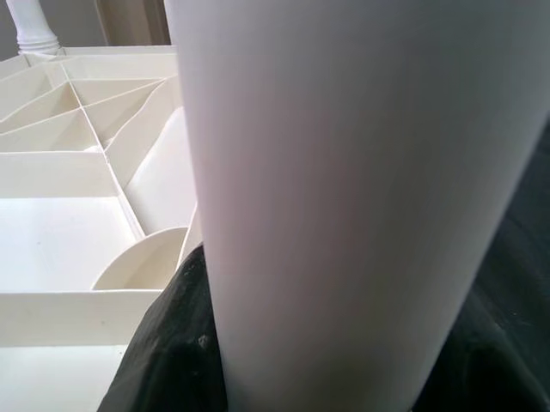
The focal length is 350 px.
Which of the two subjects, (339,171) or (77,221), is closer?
(339,171)

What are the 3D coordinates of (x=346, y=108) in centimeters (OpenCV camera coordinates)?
(0.9, -1.1, 4.3)

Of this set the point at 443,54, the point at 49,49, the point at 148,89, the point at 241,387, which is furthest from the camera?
the point at 49,49

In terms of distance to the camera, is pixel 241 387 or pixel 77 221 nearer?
pixel 241 387

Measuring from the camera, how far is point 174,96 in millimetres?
336

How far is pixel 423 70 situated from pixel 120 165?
0.740 feet

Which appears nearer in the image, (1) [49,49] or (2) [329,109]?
(2) [329,109]

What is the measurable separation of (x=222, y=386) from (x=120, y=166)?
0.661 feet

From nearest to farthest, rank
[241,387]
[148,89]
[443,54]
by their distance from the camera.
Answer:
[443,54] → [241,387] → [148,89]

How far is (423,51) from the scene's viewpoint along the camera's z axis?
0.040m

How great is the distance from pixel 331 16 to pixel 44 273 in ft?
0.561

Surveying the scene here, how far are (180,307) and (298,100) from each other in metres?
0.041

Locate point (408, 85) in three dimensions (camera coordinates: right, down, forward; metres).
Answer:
(0.016, -0.014, 0.041)

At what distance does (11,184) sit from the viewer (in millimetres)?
217

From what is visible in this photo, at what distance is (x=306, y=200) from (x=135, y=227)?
0.142m

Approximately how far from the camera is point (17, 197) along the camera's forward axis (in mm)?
217

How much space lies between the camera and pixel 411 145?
0.045 metres

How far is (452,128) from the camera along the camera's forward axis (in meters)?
0.044

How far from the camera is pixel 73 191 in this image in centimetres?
21.6

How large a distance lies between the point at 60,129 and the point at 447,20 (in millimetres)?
297

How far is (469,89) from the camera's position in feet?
0.137

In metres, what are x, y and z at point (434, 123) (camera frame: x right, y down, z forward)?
(0.020, -0.009, 0.043)

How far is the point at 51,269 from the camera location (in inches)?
6.30
